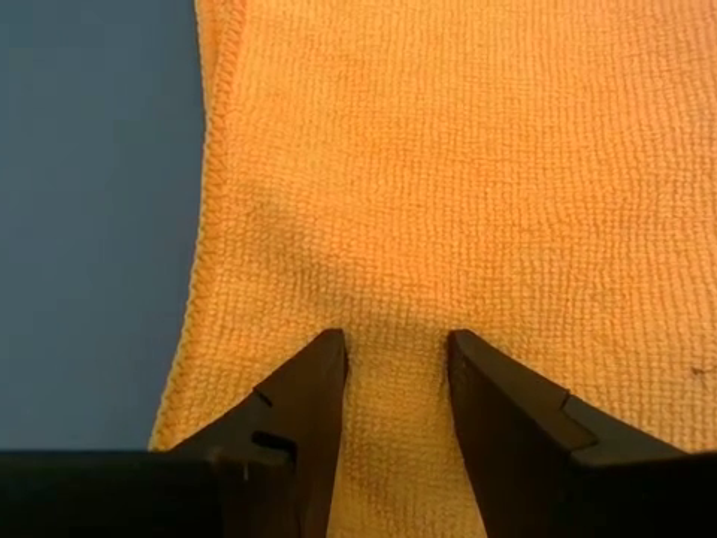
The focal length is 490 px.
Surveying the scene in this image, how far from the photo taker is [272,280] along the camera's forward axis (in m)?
0.108

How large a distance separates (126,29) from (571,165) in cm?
12.4

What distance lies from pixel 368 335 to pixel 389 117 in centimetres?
5.4

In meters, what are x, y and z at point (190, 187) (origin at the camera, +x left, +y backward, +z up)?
(0.043, -0.121, 0.021)

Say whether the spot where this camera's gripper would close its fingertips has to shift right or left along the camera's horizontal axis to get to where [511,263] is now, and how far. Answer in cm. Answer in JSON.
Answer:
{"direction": "right", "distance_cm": 2.6}

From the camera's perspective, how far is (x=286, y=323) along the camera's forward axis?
0.107 metres

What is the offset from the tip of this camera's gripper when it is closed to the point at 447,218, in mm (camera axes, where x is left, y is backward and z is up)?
(-13, -2, 30)

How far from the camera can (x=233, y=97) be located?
0.393 ft

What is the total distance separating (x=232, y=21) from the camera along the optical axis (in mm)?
129

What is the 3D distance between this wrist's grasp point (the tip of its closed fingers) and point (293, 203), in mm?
41

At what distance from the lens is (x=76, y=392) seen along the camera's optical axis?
10.9 cm

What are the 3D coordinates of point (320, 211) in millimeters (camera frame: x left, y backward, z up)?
(9, -110, 13)

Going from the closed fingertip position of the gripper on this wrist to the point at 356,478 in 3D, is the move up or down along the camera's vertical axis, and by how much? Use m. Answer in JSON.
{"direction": "down", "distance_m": 0.025}

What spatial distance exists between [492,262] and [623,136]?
0.046 metres

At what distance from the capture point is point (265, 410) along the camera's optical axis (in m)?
0.067

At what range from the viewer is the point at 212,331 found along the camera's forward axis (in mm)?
105

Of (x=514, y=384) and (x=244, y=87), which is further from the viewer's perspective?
(x=244, y=87)

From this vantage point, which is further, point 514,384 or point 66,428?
point 66,428

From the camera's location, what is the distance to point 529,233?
0.109 meters

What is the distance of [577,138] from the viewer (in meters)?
0.117

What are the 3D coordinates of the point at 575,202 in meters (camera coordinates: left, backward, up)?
(-0.050, -0.112, 0.015)

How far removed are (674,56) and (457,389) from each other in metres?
0.099

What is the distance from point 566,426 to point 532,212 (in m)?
0.059

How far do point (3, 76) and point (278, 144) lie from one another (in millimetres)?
83

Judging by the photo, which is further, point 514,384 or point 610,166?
point 610,166
